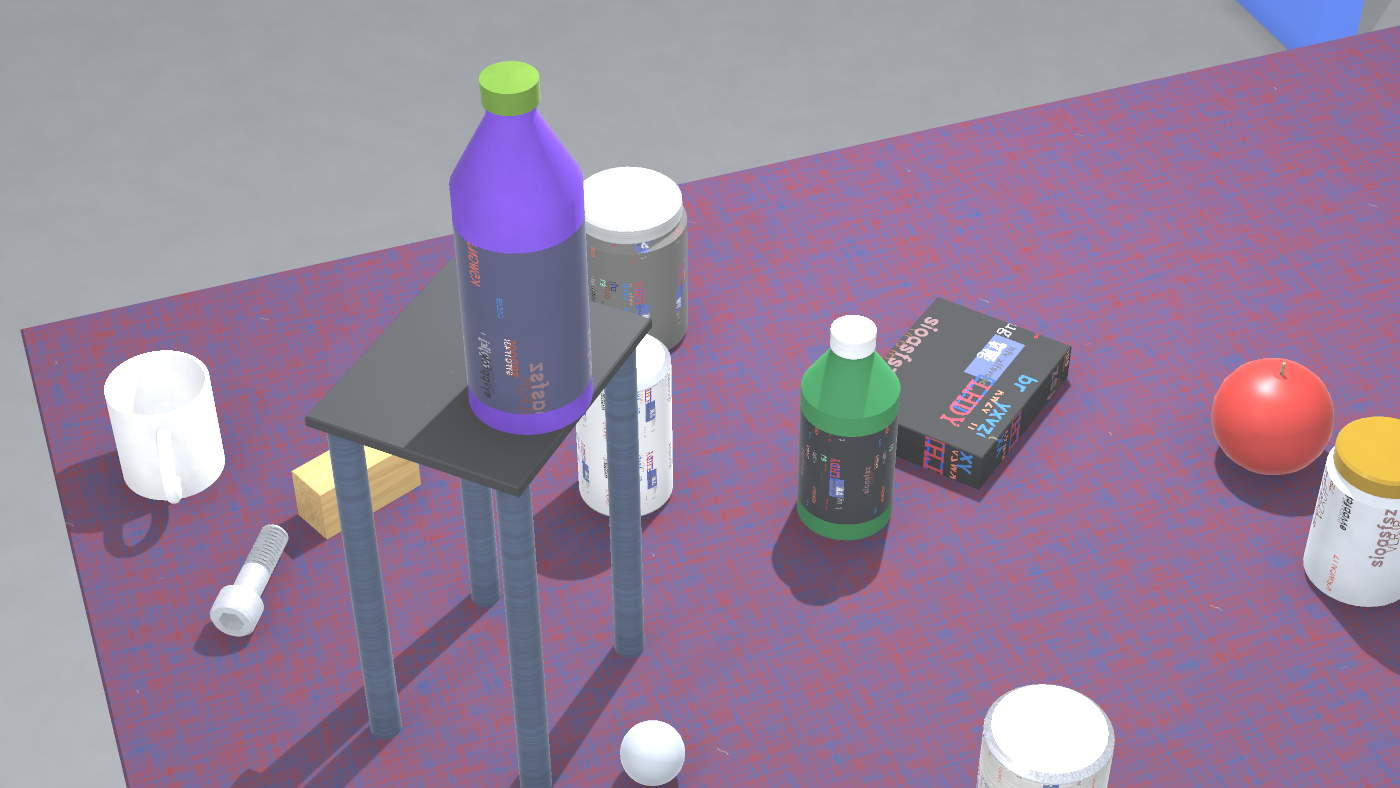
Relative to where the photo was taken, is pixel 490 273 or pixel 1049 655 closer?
pixel 490 273

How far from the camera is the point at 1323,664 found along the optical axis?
1.469 metres

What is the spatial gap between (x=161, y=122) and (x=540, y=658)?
210.4cm

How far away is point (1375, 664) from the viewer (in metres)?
1.469

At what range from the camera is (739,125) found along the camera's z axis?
3222mm

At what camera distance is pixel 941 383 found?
163.4 cm

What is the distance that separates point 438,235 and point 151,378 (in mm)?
1439

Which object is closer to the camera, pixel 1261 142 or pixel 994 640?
pixel 994 640

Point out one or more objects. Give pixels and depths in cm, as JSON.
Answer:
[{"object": "bottle", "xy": [521, 262], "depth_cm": 115.9}, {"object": "jar", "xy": [638, 247], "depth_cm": 163.1}]

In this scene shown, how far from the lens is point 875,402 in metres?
1.486

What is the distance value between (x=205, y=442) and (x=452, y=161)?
161.9 cm

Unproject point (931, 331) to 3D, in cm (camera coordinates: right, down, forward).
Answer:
(17.1, -4.6, 167.9)

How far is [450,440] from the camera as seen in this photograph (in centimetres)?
123.3

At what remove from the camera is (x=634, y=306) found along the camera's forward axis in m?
1.662

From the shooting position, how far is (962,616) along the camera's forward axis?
150.2 cm

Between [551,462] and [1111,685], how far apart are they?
42.7cm

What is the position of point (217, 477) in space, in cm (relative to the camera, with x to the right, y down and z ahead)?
(-34.2, 5.9, 160.6)

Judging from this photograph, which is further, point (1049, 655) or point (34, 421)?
point (34, 421)
